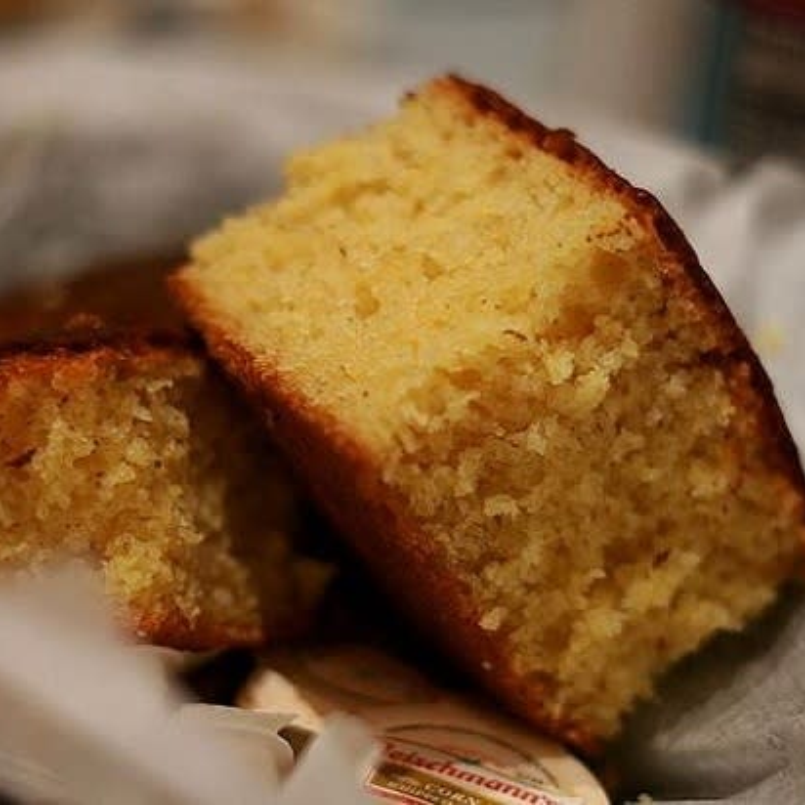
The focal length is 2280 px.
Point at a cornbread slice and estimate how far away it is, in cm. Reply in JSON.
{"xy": [510, 399], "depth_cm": 22.5}
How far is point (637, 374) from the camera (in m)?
0.233
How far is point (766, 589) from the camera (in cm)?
24.9
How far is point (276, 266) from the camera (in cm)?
25.3
